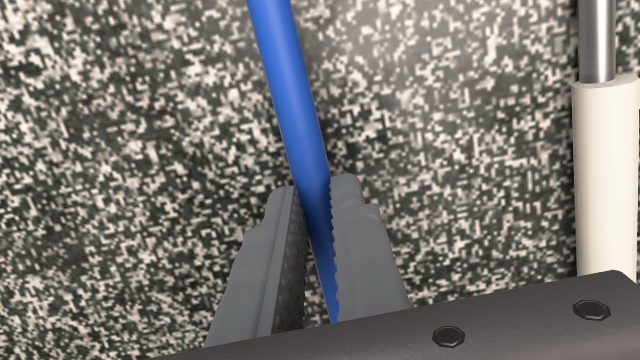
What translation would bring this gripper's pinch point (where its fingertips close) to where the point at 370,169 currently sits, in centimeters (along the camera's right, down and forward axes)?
(2.2, -1.6, 0.5)

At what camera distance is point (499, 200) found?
19.5cm

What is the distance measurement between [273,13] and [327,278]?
0.359 ft

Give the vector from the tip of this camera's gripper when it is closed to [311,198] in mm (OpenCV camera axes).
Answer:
(-3, -4, -7)

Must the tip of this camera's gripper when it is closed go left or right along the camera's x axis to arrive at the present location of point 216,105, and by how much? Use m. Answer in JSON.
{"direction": "left", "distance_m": 0.042}

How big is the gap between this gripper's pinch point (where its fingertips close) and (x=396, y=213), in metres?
0.04

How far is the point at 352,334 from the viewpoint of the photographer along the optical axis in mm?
70

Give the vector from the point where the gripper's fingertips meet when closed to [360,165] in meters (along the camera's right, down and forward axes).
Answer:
(0.018, -0.017, 0.004)

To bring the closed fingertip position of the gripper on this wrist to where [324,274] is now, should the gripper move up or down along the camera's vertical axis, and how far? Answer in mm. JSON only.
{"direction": "down", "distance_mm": 30}

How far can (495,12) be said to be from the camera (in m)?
0.17

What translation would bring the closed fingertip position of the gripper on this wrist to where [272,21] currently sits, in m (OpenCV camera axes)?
(-0.016, -0.067, -0.029)

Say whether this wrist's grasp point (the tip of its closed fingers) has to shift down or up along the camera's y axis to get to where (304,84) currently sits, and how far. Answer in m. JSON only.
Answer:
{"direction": "up", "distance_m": 0.047}

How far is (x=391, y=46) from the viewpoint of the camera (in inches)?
6.82

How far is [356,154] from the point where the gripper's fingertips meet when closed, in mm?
27

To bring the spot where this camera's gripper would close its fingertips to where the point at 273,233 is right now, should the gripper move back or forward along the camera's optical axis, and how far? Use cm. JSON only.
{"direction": "back", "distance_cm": 4.6}

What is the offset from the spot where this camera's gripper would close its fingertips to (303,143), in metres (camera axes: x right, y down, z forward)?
(-0.006, -0.025, -0.015)

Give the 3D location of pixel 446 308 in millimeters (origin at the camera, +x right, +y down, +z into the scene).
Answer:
(20, 21, 71)

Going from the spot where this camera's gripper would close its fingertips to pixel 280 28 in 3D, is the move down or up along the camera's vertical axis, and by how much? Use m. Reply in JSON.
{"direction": "up", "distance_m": 0.065}
